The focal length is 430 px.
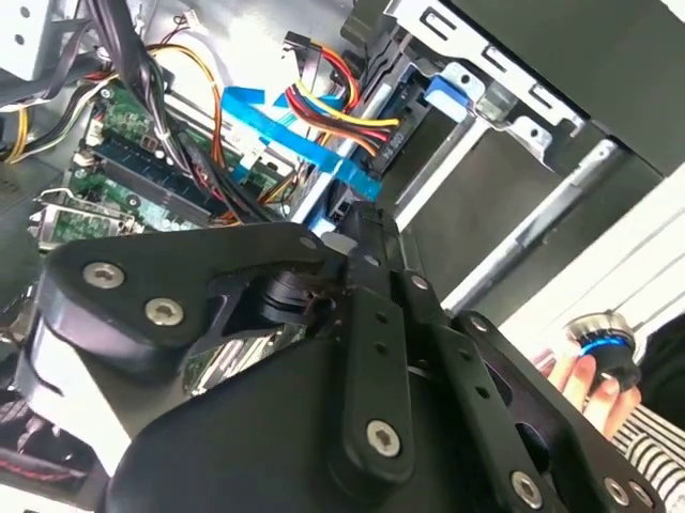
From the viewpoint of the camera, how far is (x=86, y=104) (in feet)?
1.004

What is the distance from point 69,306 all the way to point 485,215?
0.218 meters

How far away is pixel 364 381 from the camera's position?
7.1 centimetres

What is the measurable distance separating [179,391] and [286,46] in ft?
0.471

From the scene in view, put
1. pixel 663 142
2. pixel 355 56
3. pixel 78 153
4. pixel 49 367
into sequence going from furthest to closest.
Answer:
1. pixel 78 153
2. pixel 355 56
3. pixel 663 142
4. pixel 49 367

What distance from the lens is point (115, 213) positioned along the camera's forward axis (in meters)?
0.343

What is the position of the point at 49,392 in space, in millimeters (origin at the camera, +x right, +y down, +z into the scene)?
(-49, 23, 71)

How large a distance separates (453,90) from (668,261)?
0.348m

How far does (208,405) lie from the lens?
0.063 m

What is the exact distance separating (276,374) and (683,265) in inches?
17.69

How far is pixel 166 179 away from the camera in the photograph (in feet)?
1.025

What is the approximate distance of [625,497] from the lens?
0.078 m

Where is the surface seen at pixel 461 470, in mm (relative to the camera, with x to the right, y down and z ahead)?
(21, 37, 72)

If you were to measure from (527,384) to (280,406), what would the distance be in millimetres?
64

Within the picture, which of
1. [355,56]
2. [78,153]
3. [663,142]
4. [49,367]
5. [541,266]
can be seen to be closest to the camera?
[49,367]

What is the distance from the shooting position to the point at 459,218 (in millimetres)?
272

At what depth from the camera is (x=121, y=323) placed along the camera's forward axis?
0.064m

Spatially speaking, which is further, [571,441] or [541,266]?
[541,266]

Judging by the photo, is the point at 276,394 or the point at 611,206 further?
the point at 611,206

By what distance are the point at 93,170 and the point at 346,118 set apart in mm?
236

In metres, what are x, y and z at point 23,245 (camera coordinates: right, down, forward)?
(-0.252, -0.007, 0.334)

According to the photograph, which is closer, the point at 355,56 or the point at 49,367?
the point at 49,367

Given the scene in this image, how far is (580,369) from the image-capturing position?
0.389m
